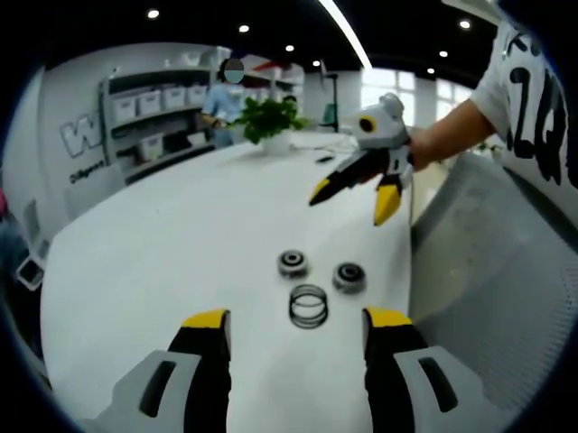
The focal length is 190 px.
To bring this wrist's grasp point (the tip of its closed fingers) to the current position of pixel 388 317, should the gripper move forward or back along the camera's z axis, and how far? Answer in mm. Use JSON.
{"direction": "back", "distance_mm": 28}

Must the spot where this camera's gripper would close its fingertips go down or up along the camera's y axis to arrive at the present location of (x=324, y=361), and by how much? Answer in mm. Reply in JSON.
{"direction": "down", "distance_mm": 76}

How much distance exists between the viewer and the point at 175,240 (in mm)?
325

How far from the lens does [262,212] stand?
15.95 inches

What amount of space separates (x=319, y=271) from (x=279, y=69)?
12.802 ft

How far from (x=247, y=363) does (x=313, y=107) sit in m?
5.375

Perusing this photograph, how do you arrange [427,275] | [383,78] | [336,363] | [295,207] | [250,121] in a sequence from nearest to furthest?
[336,363] → [427,275] → [295,207] → [250,121] → [383,78]

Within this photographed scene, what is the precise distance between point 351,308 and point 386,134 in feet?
0.755

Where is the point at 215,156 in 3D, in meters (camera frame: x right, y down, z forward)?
(-0.467, -0.392, 1.041)

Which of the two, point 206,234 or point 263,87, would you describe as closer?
point 206,234

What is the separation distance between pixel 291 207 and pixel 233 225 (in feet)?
0.437

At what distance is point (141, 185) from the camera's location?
2.325 feet

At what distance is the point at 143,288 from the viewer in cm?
21.8

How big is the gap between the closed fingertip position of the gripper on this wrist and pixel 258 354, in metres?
0.092

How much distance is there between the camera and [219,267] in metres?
0.266

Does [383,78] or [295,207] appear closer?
[295,207]

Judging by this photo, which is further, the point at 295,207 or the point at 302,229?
the point at 295,207

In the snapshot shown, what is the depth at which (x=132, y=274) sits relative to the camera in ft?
0.783

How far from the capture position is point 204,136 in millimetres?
2334

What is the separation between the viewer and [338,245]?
0.990 feet

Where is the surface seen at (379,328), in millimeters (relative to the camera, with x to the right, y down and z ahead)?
(44, 54, 80)

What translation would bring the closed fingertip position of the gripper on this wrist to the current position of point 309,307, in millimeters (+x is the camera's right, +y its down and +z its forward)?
(15, 40, 92)

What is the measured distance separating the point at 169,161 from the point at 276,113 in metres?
2.078

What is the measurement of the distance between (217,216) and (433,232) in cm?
44.2

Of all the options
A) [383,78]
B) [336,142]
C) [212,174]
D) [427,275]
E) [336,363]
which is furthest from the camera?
[383,78]

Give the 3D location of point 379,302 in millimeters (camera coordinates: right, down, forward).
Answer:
(105, 98, 203)

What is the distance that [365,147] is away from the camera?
0.889 feet
